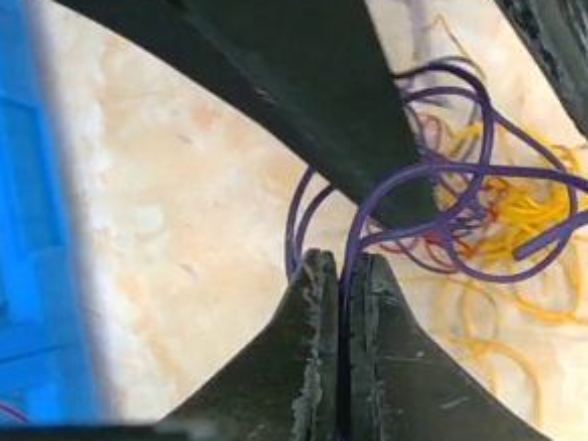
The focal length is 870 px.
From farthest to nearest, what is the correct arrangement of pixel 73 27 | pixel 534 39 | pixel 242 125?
pixel 73 27
pixel 242 125
pixel 534 39

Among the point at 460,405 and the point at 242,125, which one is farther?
the point at 242,125

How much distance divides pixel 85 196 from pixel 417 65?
0.173 m

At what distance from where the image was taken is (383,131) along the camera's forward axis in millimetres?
173

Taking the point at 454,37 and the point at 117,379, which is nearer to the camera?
the point at 454,37

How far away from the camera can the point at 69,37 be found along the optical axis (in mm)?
432

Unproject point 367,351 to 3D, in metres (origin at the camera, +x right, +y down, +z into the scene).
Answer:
(0.008, 0.015, 0.100)

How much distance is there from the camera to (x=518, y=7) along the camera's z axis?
0.404 ft

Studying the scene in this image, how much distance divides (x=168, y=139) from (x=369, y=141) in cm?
25.9

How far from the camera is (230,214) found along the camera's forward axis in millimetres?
406

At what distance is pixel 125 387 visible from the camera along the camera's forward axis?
424 millimetres

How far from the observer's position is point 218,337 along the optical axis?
0.409 meters

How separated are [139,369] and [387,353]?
13.29 inches

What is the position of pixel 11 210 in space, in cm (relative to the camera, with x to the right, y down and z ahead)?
(-12.0, -0.5, 37.9)

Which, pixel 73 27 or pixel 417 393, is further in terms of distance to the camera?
pixel 73 27

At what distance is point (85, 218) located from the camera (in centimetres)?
43.0

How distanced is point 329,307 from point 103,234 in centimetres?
32.5

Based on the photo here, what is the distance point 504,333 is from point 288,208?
10.7 centimetres

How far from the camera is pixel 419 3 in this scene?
0.377m

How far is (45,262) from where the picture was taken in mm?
384

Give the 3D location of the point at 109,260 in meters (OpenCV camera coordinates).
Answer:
(-0.088, 0.019, 0.426)

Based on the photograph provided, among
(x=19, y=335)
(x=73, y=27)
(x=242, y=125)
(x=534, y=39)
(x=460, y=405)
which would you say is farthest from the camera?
(x=73, y=27)

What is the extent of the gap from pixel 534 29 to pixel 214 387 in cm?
7.1
